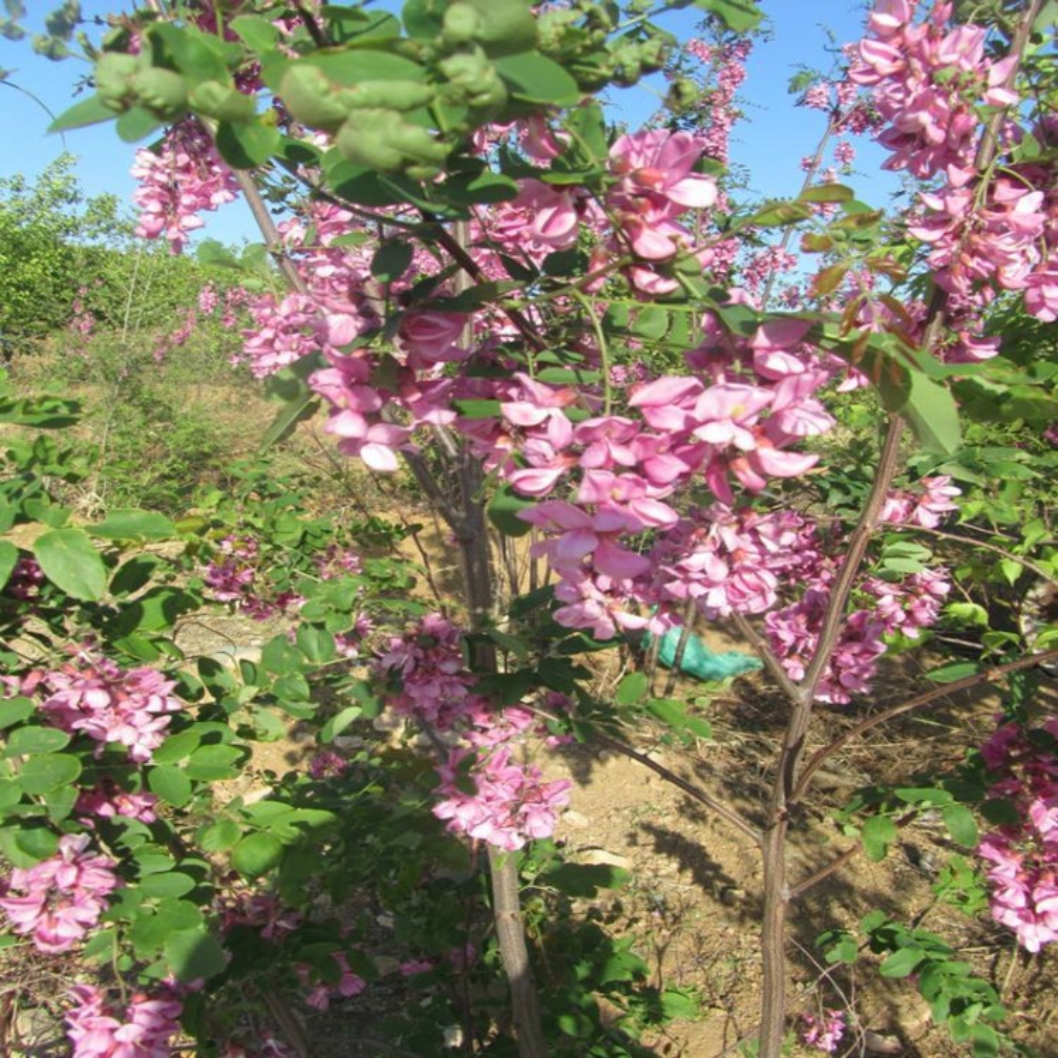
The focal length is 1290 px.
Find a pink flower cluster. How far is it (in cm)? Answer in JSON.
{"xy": [485, 735], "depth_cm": 97.2}
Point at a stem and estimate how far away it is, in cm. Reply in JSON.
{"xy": [683, 786], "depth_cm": 100.1}
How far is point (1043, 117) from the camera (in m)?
0.83
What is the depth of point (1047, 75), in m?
0.84
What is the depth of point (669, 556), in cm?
77.6
